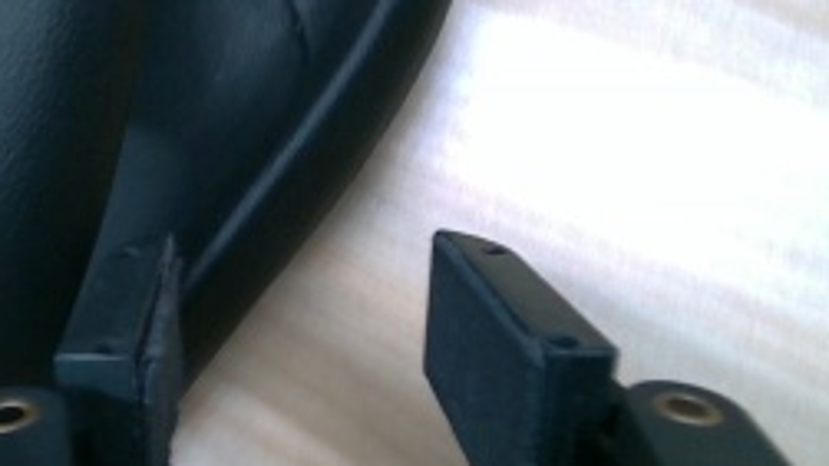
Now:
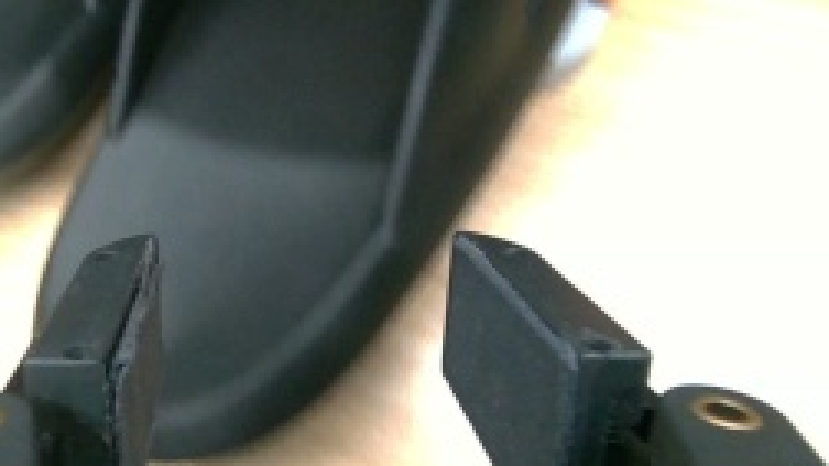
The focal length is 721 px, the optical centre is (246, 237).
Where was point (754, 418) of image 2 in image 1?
on the gripper
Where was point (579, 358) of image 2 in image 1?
on the gripper
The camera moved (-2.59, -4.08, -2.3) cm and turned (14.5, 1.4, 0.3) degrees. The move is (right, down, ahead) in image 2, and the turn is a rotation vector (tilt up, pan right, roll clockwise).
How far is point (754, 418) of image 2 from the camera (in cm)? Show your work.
Match in image 1: it moves with the camera, so can't triangulate
Depth by eye ≈ 6.6 cm
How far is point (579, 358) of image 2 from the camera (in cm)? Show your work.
Match in image 1: it moves with the camera, so can't triangulate
Depth by eye ≈ 7.1 cm
